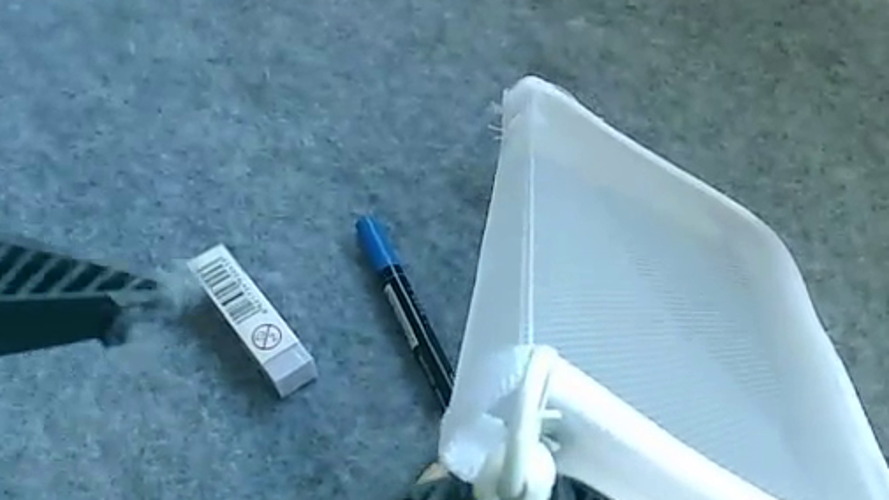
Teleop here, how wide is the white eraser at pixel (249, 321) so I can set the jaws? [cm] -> 1.6 centimetres
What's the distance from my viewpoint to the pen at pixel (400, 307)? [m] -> 0.305 metres
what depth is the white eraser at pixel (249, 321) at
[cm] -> 29.1 centimetres
